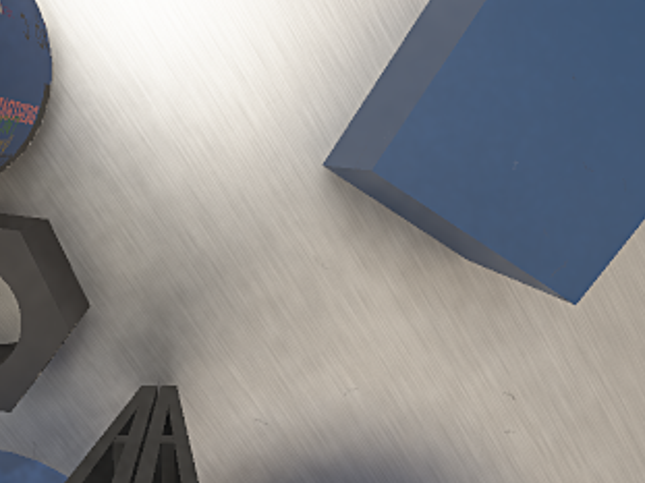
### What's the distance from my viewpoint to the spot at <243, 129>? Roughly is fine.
13 cm.

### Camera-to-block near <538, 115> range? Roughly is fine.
10 cm.

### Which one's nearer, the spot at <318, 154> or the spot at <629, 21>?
The spot at <629, 21>.

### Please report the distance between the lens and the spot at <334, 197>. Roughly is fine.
13 cm.

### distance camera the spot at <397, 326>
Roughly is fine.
14 cm.

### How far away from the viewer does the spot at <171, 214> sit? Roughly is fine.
13 cm.

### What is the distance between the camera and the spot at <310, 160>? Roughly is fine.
13 cm.

